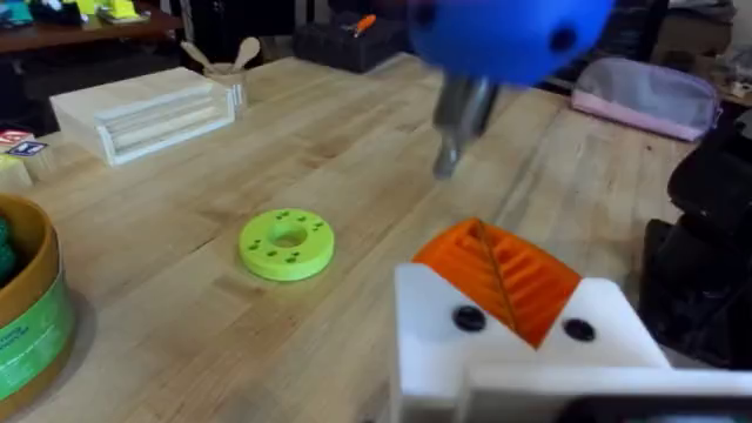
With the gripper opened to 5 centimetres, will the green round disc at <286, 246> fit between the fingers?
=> No
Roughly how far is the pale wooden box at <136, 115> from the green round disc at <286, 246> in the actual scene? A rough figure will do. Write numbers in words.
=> Twenty-nine centimetres
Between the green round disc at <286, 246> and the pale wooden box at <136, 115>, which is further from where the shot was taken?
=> The pale wooden box
